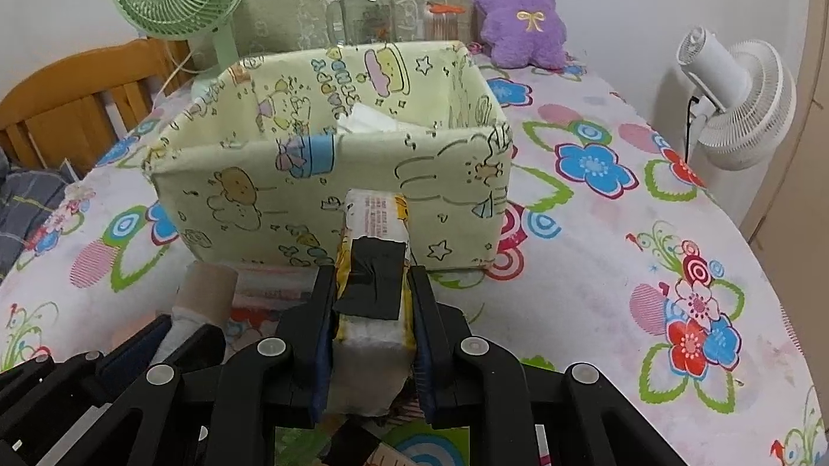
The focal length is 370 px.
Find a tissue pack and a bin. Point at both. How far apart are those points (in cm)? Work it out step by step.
Tissue pack: at (374, 283), depth ≈ 10.4 cm
Bin: at (326, 188), depth ≈ 17.6 cm
Gap in the image plane ≈ 3.5 cm
Depth gap = 17.6 - 10.4 = 7.2 cm
Straight-line distance = √(gap in the image plane² + depth gap²) = √(3.5² + 7.2²) = 8.0 cm
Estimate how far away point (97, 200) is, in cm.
32.2
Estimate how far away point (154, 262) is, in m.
0.245
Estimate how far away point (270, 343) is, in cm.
7.8
